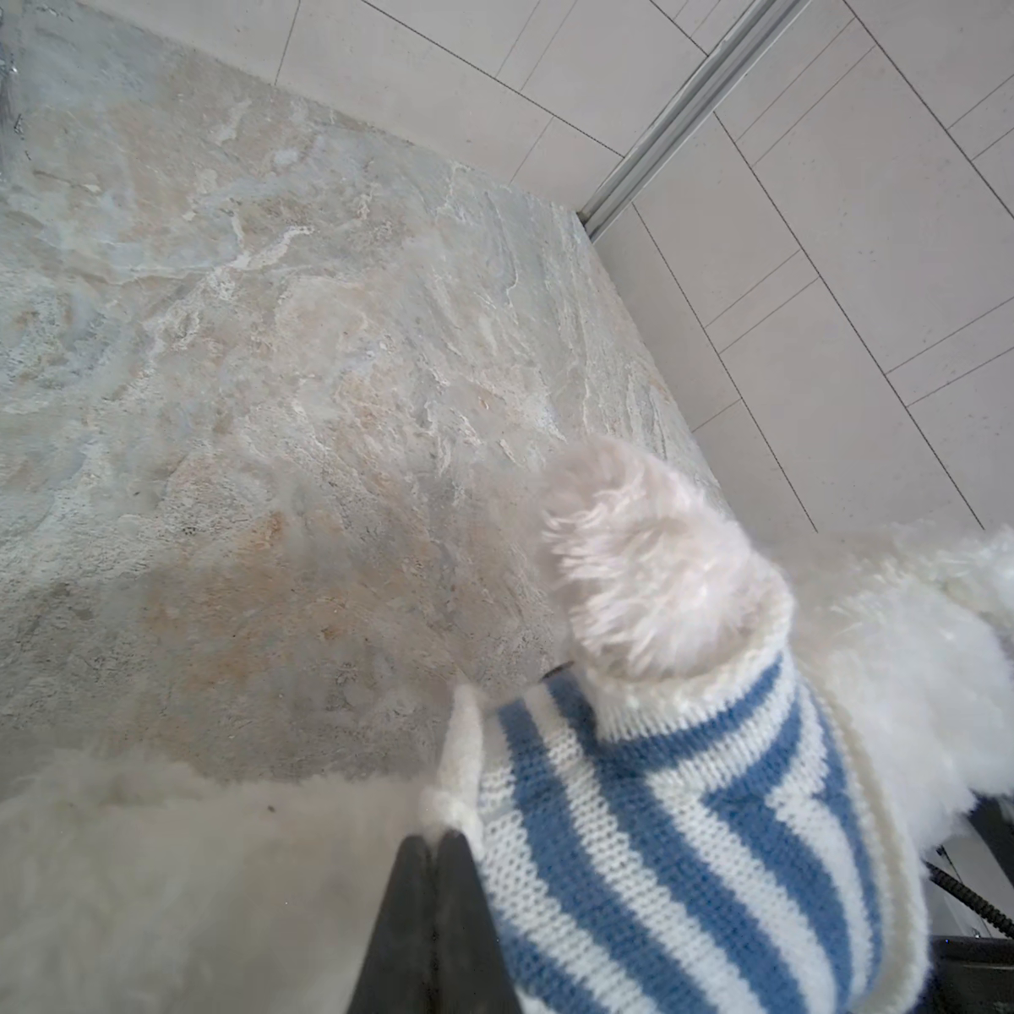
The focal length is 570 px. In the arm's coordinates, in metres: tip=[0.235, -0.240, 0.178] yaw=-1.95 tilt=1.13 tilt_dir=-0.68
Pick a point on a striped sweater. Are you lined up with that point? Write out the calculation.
Striped sweater: pixel (658, 815)
Where the gripper would land, going straight down: (426, 868)
Offset right in the image ≈ 0.026 m
Offset up in the image ≈ 0.006 m
Image right, in the arm's axes = (cos(yaw), sin(yaw)) = (cos(-1.95), sin(-1.95)) = (-0.370, -0.929)
Image up, in the arm's axes = (-sin(yaw), cos(yaw)) = (0.929, -0.370)
Move = offset right × image right + offset up × image up = 0.026 × (-0.370, -0.929) + 0.006 × (0.929, -0.370) = (-0.004, -0.026) m
Goal = tip + move = (0.235, -0.240) + (-0.004, -0.026) = (0.231, -0.266) m
Distance to move = √((-0.004)² + (-0.026)²) = 0.026 m
Lined up (within 0.02 m)? 0.026 ≥ 0.02, so no
